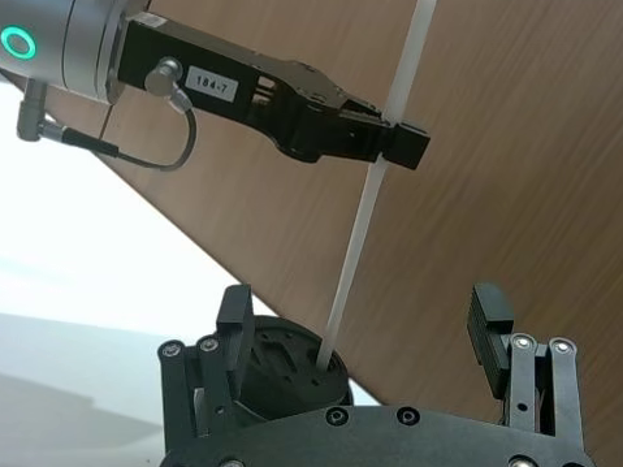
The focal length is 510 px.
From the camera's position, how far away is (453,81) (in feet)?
1.416

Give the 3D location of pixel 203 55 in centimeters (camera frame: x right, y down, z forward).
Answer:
(-4.5, -7.4, 21.3)

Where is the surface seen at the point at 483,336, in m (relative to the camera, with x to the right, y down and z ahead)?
(0.054, 0.033, 0.160)

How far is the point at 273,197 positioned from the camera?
0.532 meters

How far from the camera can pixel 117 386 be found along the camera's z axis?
355mm

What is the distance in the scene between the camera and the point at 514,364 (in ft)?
0.471

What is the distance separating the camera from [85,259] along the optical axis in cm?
47.3

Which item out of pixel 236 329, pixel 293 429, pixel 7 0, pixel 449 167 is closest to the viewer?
pixel 293 429

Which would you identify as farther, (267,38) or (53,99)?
(53,99)

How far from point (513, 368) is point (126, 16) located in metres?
0.195

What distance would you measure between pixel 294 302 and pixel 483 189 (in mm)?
218

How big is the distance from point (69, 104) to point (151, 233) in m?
0.296

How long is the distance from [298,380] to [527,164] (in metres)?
0.261

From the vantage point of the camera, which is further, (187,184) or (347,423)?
(187,184)

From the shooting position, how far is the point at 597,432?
381 mm

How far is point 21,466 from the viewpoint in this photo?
0.906 ft

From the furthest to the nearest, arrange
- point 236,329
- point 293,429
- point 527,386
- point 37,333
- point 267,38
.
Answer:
point 267,38
point 37,333
point 236,329
point 527,386
point 293,429

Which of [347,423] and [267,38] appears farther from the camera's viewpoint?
[267,38]

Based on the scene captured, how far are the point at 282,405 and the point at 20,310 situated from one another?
237 millimetres

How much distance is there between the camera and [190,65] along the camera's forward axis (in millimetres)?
214

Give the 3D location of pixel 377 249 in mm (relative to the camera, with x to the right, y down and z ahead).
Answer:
(62, 14, 472)

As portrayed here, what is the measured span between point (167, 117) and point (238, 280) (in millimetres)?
220

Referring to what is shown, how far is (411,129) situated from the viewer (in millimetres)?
253
